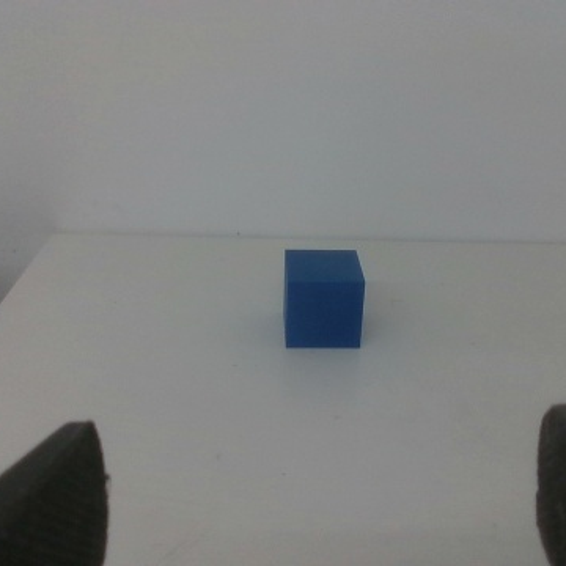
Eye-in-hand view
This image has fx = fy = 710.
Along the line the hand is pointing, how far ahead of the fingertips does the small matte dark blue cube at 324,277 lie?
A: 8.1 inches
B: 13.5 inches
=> B
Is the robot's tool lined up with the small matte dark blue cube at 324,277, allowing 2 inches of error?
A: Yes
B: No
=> B
